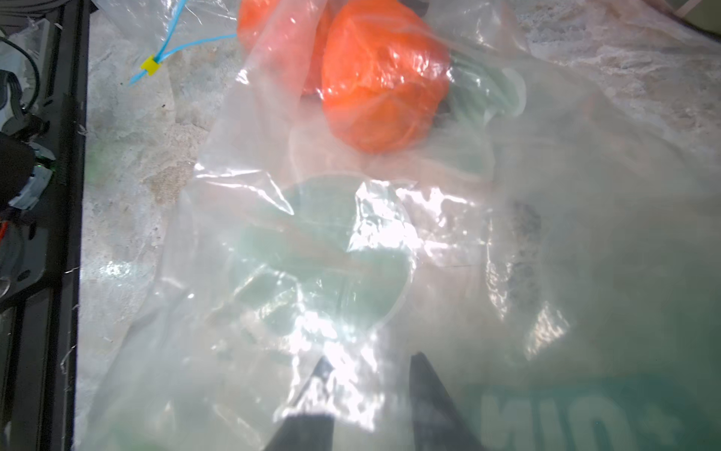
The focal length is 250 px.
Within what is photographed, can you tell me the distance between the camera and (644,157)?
0.143 metres

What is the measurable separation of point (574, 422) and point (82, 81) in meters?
0.477

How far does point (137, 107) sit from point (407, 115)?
26.3 cm

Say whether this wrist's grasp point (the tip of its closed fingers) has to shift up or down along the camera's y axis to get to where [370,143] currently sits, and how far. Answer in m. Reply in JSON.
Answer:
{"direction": "up", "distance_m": 0.092}

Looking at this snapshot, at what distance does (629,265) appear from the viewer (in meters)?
0.127

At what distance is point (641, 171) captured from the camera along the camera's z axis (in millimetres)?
141

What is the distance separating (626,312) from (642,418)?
41 millimetres

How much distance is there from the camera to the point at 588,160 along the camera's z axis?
0.148 metres

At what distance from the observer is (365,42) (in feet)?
0.413

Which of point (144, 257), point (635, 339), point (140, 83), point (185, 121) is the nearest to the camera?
point (635, 339)

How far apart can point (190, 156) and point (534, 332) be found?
0.258 meters

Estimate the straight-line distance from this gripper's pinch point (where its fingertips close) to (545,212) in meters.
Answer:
0.122

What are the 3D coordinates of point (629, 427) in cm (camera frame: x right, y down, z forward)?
(11.1, 8.1, 10.7)

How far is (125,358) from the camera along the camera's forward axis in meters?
0.155

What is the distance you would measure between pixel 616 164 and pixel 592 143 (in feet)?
0.054

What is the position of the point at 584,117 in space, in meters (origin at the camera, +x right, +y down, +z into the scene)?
(0.135, -0.061, 0.157)

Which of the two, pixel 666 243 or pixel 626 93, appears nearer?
pixel 666 243

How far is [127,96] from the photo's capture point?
0.246 meters

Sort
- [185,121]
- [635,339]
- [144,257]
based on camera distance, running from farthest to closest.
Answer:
[185,121] > [144,257] > [635,339]

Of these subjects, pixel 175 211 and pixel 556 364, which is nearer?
pixel 556 364

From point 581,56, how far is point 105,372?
0.362 metres

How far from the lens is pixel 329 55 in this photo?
0.444 feet

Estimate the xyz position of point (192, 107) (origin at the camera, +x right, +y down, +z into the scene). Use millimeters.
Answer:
(-155, -95, 224)

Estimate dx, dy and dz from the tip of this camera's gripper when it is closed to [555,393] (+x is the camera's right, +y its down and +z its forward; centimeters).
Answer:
(8.5, 2.2, 2.0)

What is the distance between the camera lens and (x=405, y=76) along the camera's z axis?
0.414ft

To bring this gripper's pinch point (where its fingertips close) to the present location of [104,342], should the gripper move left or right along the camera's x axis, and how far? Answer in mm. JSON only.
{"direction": "left", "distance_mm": 168}
